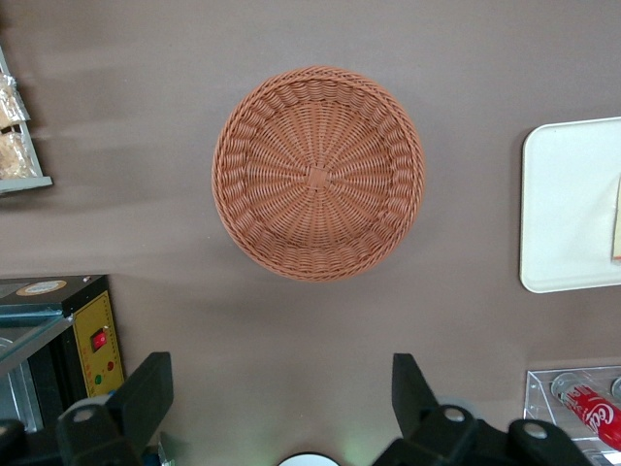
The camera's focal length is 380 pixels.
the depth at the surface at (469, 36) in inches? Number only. 20.8
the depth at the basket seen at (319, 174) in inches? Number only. 21.9
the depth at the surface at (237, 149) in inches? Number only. 20.8
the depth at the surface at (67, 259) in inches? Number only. 23.5
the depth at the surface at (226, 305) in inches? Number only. 24.3
